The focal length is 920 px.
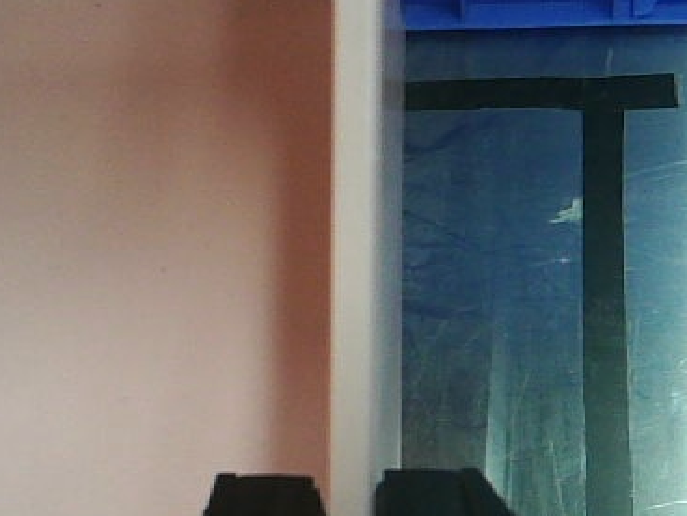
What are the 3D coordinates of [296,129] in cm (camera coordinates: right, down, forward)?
(-1.2, -3.2, 23.2)

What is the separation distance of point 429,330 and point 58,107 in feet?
0.595

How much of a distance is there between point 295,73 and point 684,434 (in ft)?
0.638

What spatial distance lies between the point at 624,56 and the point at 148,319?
0.279 meters

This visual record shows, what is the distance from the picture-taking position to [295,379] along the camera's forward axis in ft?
0.724

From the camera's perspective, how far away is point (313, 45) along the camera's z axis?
0.783 feet

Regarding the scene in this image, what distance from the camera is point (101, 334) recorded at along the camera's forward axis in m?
0.207

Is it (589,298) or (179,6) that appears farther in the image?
(589,298)

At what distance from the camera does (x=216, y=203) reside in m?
0.219

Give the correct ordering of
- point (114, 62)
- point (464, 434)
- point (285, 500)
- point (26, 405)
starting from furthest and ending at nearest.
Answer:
point (464, 434) > point (114, 62) > point (26, 405) > point (285, 500)

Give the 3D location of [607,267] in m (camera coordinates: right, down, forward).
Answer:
(0.103, 0.004, 0.361)

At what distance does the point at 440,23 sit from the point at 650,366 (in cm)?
18.3

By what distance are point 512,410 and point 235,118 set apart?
0.559ft

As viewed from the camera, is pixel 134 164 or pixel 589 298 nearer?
pixel 134 164

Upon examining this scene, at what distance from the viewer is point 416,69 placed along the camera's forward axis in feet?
1.394

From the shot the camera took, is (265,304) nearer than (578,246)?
Yes

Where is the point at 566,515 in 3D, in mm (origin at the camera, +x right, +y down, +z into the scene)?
(78, 90, 319)

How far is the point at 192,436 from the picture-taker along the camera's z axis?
0.214 meters

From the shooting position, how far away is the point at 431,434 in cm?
34.0

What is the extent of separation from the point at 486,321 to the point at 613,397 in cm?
5.5

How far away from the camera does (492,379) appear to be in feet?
1.138

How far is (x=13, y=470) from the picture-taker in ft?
0.672

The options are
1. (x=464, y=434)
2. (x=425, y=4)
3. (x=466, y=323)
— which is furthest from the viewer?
(x=425, y=4)
